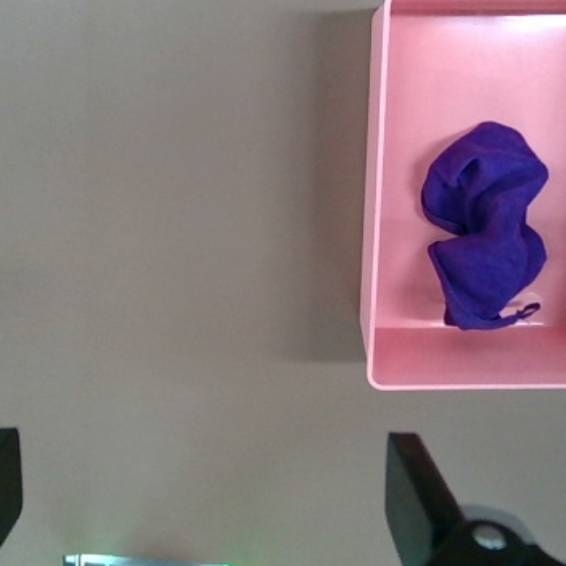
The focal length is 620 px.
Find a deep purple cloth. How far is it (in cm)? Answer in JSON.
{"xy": [481, 185], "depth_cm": 53.2}
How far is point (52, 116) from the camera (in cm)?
56.1
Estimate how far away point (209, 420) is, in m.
0.644
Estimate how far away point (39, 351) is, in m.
0.624
